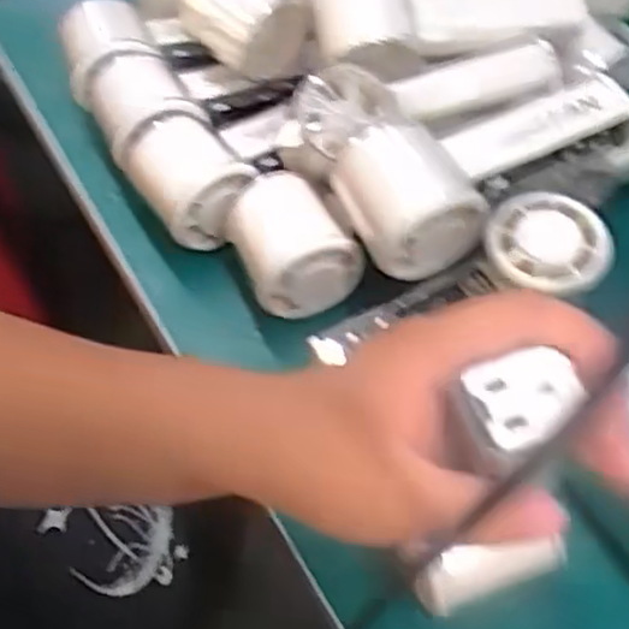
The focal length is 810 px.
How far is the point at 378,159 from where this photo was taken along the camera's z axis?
38.6 centimetres

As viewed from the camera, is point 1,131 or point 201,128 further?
point 1,131

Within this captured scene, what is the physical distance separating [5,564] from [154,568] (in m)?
0.095

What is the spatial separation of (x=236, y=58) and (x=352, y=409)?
28.6 cm

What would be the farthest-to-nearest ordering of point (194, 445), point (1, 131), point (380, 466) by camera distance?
1. point (1, 131)
2. point (194, 445)
3. point (380, 466)

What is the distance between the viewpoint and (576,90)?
0.412 metres

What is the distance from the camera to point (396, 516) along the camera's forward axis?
0.853 feet

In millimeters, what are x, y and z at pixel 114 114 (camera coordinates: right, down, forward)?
(-118, -118, 470)

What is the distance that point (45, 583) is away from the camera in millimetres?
521

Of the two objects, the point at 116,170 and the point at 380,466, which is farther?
the point at 116,170

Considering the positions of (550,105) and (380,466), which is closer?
(380,466)

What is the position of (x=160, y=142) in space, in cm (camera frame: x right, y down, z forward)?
(-8.6, -9.6, 44.5)

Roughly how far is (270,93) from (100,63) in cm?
10.5

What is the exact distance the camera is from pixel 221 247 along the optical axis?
456mm

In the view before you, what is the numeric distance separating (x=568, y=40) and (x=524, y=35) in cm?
3.7

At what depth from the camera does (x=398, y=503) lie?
0.848 ft

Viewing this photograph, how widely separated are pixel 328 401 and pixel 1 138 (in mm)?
805

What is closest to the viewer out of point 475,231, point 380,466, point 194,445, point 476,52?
point 380,466

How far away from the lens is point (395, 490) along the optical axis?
10.16 inches

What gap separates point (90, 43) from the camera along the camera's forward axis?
49.6cm

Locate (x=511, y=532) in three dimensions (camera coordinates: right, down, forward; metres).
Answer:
(0.060, 0.066, 0.258)

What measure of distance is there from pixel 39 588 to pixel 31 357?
24.7 centimetres

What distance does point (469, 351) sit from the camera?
0.257 metres
